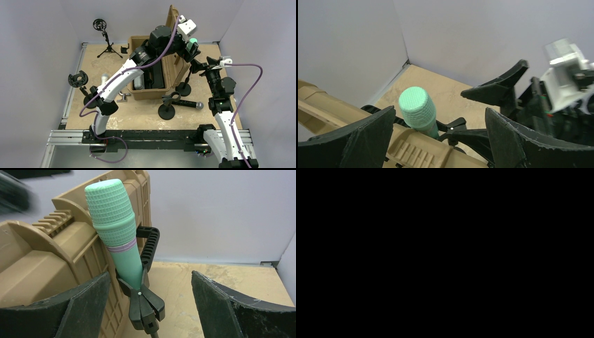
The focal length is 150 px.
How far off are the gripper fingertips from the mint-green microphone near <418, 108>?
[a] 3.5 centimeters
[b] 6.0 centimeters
a

